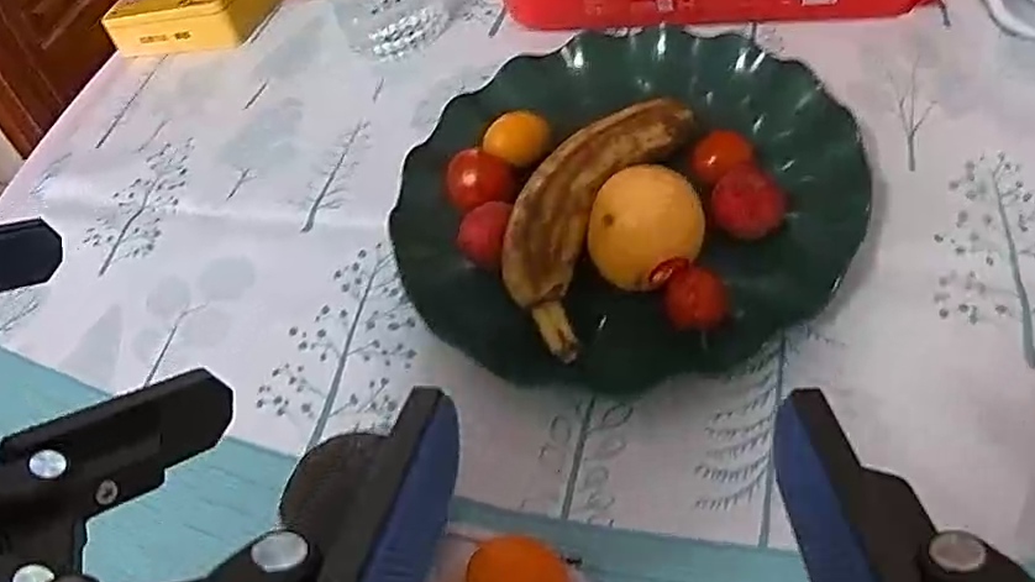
If the goal is to get the green plate at <808, 141> nearer the photo's vertical midline, should I tap its right or left side?

Right.

If the photo were flipped vertically, which side would the green plate at <808, 141> be on, right or left?

Right.

